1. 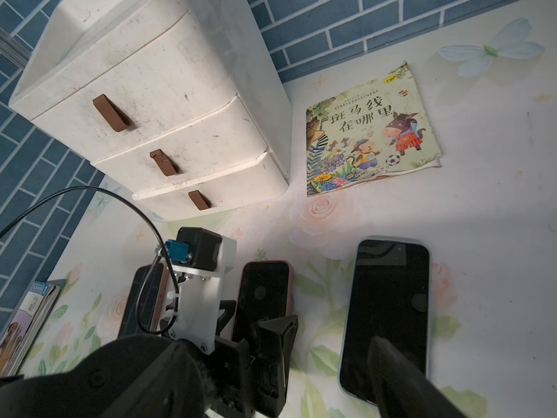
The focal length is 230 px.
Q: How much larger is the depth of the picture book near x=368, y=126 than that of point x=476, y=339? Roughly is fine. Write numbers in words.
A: Sixteen centimetres
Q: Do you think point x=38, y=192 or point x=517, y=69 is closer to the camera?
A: Point x=517, y=69
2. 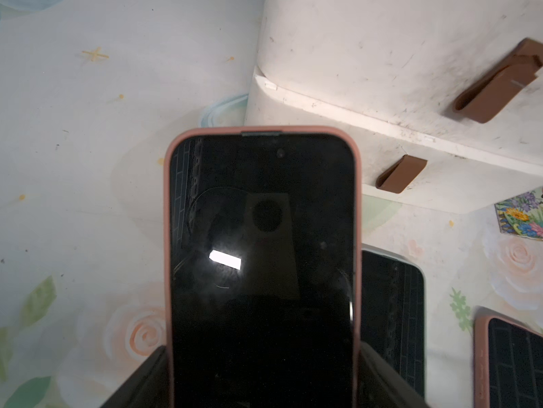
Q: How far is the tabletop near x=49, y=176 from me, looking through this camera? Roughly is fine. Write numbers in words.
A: Eighteen centimetres
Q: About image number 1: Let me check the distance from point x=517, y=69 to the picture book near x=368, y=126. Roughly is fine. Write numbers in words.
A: Nineteen centimetres
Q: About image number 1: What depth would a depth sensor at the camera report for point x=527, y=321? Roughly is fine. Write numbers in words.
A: Twenty centimetres
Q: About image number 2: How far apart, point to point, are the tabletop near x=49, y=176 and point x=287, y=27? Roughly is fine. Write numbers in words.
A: Twenty centimetres
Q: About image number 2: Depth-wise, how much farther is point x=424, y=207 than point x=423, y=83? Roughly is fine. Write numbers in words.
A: Eleven centimetres
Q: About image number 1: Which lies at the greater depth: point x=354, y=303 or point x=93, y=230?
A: Point x=93, y=230
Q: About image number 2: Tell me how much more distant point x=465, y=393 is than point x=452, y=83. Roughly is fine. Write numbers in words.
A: Five centimetres
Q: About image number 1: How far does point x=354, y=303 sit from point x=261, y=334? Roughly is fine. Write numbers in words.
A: Eleven centimetres
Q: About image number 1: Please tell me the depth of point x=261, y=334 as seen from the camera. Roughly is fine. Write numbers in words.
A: Nineteen centimetres
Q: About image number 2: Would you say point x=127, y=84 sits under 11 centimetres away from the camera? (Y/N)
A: N
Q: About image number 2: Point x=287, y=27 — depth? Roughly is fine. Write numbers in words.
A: Thirteen centimetres
